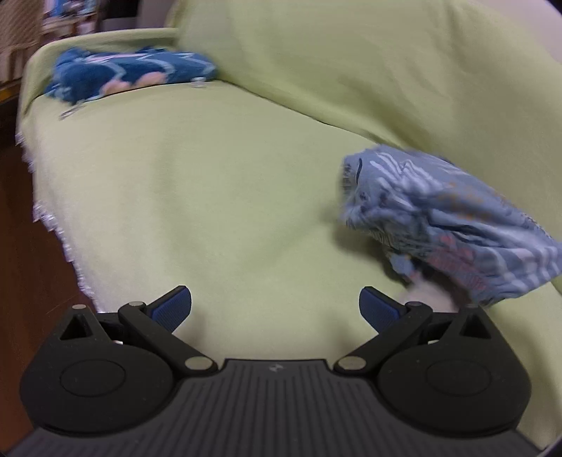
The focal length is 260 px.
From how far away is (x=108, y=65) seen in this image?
459 millimetres

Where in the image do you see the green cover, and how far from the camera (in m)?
(218, 196), 0.318 m

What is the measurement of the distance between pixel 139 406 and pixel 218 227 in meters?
0.244

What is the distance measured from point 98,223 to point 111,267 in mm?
63

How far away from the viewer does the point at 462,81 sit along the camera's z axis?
387mm

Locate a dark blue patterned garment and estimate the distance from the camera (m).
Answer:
(133,73), 0.514 m

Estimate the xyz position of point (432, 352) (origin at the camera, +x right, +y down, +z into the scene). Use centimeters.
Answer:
(4.4, 3.5, 5.9)

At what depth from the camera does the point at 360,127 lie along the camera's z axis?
57.4 centimetres

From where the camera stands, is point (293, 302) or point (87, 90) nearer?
point (293, 302)

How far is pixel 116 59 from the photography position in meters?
0.512

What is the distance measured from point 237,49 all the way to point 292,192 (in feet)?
1.957

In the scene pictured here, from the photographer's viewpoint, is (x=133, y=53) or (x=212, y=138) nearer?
(x=212, y=138)

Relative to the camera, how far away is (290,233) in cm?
30.2

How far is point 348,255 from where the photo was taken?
0.972 ft

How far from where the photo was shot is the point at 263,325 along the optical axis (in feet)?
0.700

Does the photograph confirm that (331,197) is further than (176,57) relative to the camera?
No

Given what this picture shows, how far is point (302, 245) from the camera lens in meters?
0.293

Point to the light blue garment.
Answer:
(453, 225)

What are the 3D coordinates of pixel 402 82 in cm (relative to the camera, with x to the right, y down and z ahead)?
(28.2, -33.2, 47.7)

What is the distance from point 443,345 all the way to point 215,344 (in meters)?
0.173
